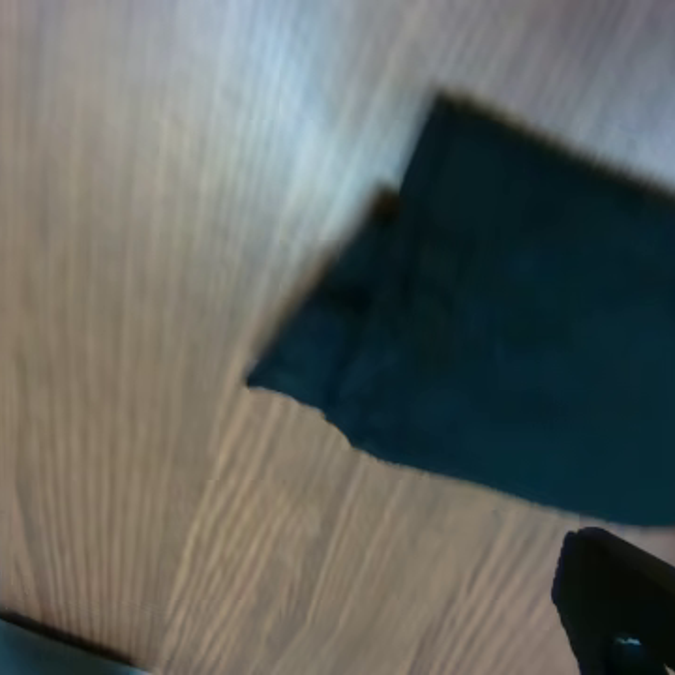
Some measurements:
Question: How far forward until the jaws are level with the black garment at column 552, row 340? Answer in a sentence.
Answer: The forward offset of the black garment at column 552, row 340 from the gripper's fingertips along the gripper's pointing direction is 0.140 metres.

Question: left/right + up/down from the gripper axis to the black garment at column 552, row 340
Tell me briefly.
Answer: Move 0.106 metres right and 0.027 metres down.

